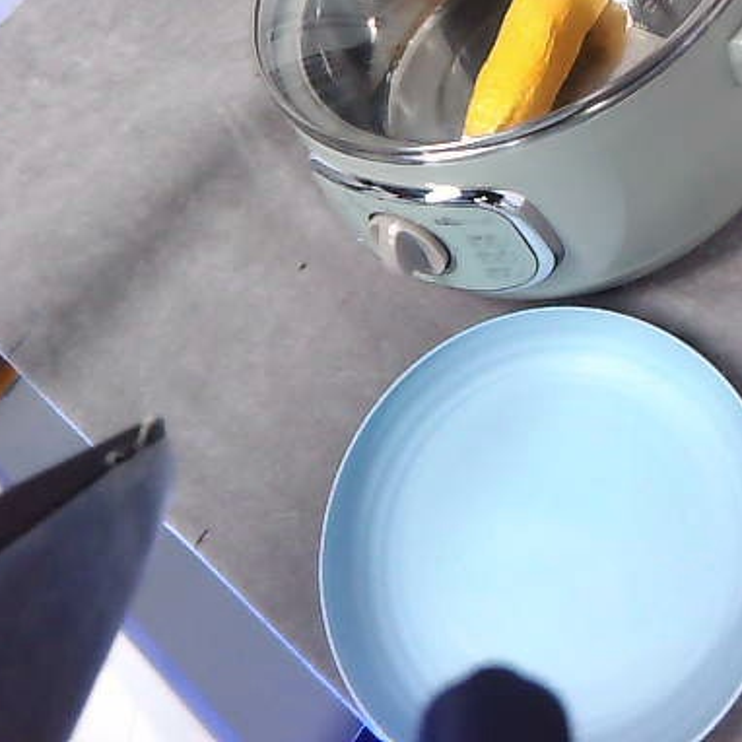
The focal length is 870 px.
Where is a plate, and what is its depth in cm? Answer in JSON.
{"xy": [554, 507], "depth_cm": 38.4}
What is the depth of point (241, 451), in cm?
46.8
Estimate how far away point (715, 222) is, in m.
0.392
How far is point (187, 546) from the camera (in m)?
0.451
